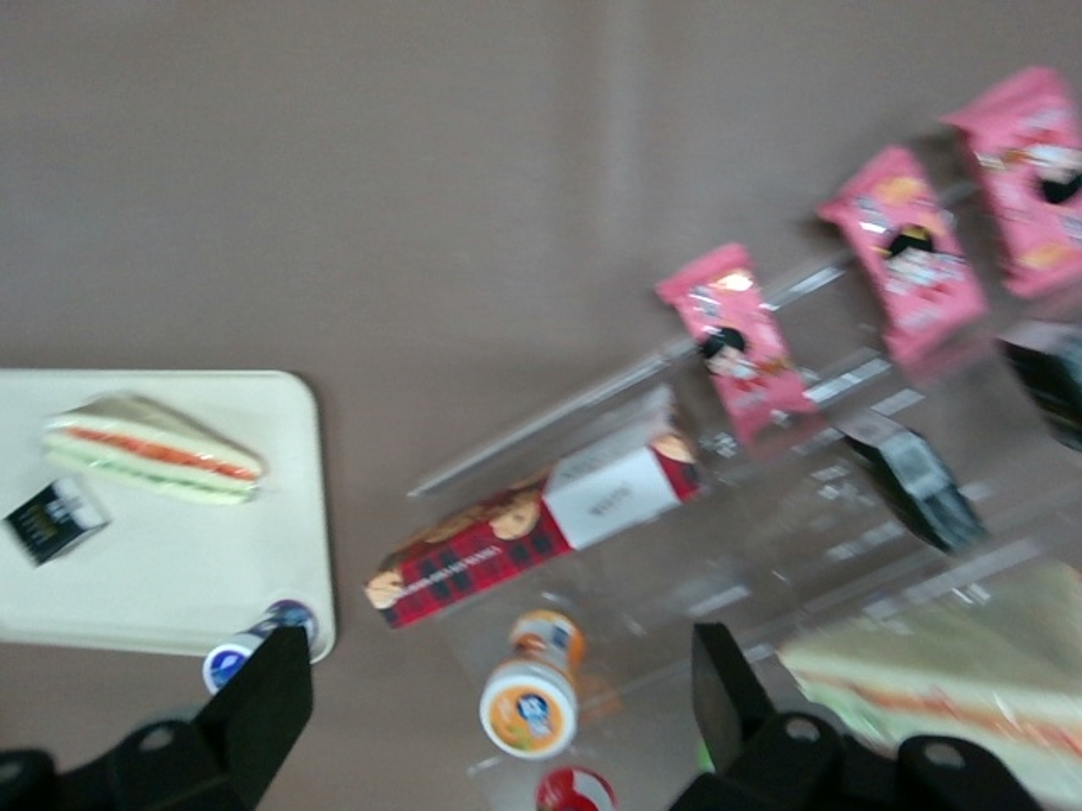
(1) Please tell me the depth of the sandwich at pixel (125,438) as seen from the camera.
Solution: 0.568m
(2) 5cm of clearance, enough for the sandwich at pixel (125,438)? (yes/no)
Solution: no
